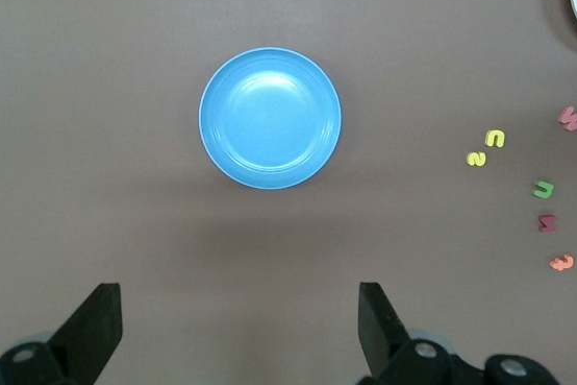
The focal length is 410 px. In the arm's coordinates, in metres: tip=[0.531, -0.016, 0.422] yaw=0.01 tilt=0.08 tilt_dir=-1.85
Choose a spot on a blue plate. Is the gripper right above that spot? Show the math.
Blue plate: pixel (269, 111)
Where the gripper would land: (266, 134)
Offset right in the picture ≈ 0.004 m
Offset up in the picture ≈ 0.033 m
Picture right, in the arm's axes = (cos(yaw), sin(yaw)) = (cos(0.01), sin(0.01)) = (1.000, 0.010)
Picture up, in the arm's axes = (-sin(yaw), cos(yaw)) = (-0.010, 1.000)
Move = offset right × picture right + offset up × picture up = 0.004 × (1.000, 0.010) + 0.033 × (-0.010, 1.000) = (0.004, 0.033) m
Target = tip + move = (0.531, -0.016) + (0.004, 0.033) = (0.535, 0.017) m
Length of the move = √(0.004² + 0.033²) = 0.033 m
Lined up (within 0.02 m)? 0.033 ≥ 0.02, so no
